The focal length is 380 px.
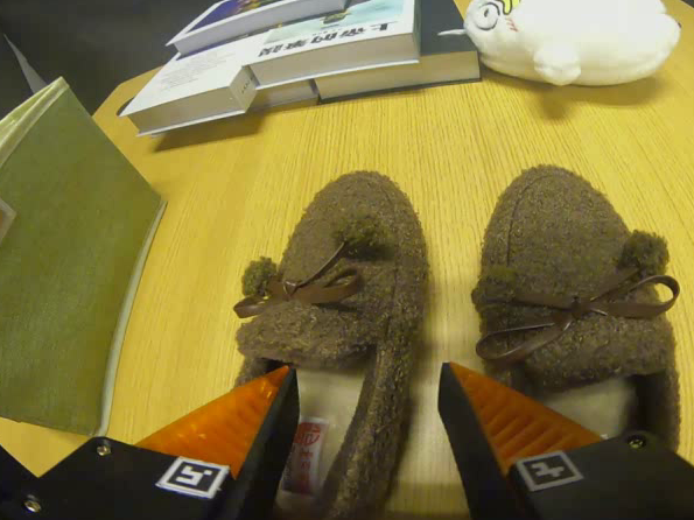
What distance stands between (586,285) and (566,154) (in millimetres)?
158

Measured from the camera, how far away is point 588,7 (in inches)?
7.24

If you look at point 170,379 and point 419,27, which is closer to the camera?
point 170,379

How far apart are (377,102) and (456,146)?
10.0 cm

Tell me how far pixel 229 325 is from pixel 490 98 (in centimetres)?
29.0

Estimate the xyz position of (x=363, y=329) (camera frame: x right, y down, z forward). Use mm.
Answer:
(6, 32, 151)

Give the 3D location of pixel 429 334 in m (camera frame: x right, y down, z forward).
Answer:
(0.046, 0.048, 0.208)

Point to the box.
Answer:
(23, 280)

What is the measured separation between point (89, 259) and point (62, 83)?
16.2 cm

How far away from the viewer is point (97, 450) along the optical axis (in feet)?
0.227

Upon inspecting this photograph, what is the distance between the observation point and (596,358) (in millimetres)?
105

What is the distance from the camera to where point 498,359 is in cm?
13.1

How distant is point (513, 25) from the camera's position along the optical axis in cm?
22.7

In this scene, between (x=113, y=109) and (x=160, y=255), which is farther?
(x=113, y=109)

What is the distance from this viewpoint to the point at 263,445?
9.3 centimetres

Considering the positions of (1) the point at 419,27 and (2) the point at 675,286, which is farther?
(1) the point at 419,27

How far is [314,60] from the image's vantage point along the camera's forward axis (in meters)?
0.291

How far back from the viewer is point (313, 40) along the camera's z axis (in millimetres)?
291
